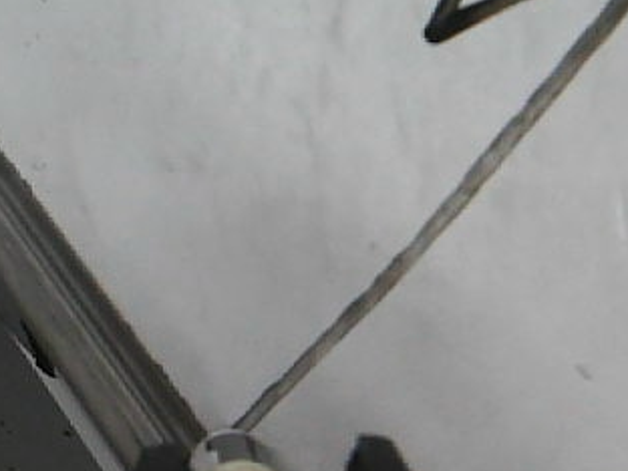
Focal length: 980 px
I need to know if the spot at (234, 67) is closer than 0.3 m to the camera.
(A) Yes (B) No
Answer: A
Say the depth of the spot at (447, 216).
(A) 0.18 m (B) 0.30 m
Answer: A
what is distance of the spot at (121, 252) to the camera
(A) 0.21 m (B) 0.14 m
Answer: A
